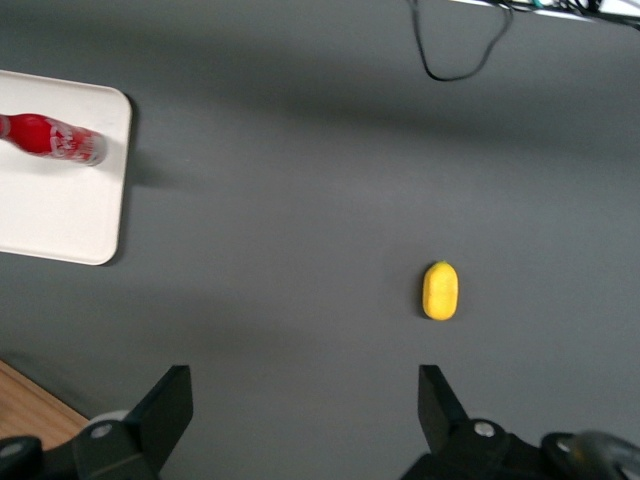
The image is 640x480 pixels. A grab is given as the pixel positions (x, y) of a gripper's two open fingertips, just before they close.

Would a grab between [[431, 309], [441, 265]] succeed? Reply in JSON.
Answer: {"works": false, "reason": "too_narrow"}

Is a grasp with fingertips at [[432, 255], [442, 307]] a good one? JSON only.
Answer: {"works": false, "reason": "finger_hits_object"}

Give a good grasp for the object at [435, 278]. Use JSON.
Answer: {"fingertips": [[413, 286], [459, 288]]}

